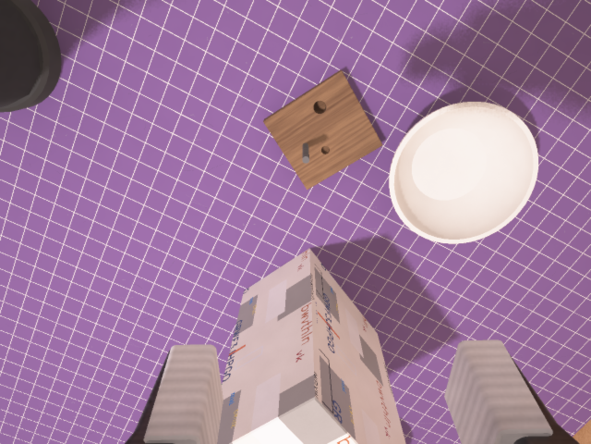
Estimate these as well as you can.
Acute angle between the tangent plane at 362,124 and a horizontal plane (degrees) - 0 degrees
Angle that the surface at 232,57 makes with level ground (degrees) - 0 degrees
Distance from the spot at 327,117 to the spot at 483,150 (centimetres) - 13.1 centimeters
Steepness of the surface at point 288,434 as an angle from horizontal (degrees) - 0 degrees
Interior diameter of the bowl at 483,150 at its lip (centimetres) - 10.3 centimeters
